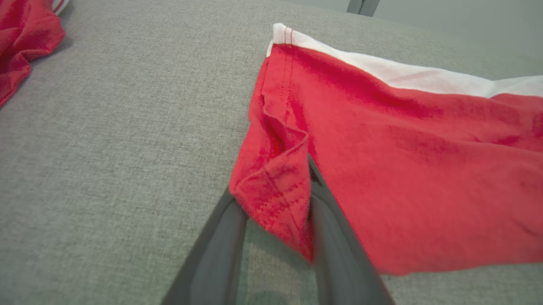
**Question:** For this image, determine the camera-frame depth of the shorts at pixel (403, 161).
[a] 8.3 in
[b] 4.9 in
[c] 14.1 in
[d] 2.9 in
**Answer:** [b]

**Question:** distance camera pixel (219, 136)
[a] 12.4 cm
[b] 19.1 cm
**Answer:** [a]

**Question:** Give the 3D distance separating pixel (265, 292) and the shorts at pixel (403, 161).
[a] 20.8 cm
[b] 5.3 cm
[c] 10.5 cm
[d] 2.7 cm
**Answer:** [c]

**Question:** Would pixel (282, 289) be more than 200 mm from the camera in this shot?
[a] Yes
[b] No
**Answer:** [b]

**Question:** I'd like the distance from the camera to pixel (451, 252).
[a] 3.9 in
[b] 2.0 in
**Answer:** [a]

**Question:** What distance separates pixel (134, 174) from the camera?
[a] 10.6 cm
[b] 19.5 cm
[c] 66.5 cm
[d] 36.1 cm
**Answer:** [a]

